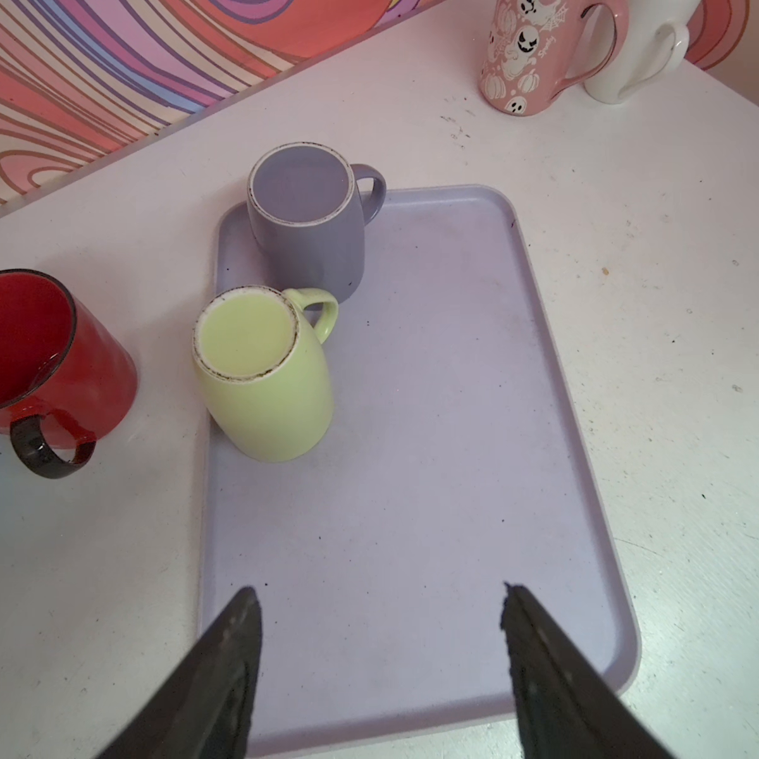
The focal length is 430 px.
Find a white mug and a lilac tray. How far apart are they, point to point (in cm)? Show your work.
White mug: pixel (659, 38), depth ~ 39.7 cm
Lilac tray: pixel (439, 499), depth ~ 30.0 cm
Difference in the image plane ~ 43.6 cm
Depth difference = 39.7 - 30.0 = 9.7 cm
Distance = sqrt(difference in the image plane**2 + depth difference**2) = sqrt(43.6**2 + 9.7**2) = 44.7 cm
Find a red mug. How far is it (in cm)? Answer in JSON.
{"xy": [18, 362], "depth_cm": 30.0}
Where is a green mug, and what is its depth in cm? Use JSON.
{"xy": [259, 354], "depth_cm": 22.6}
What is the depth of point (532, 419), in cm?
32.4
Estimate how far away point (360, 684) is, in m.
0.256
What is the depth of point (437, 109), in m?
0.461
